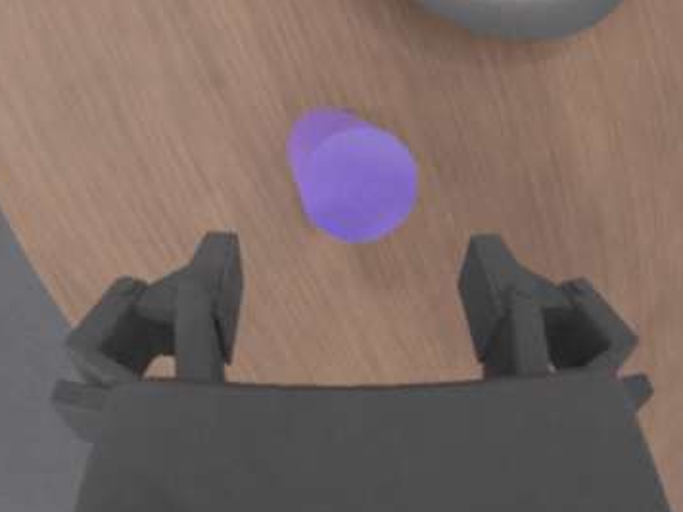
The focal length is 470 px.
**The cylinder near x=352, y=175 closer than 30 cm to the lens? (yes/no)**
yes

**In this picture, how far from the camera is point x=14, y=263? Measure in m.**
around 0.905 m

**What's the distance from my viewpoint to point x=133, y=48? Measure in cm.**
around 18.5 cm

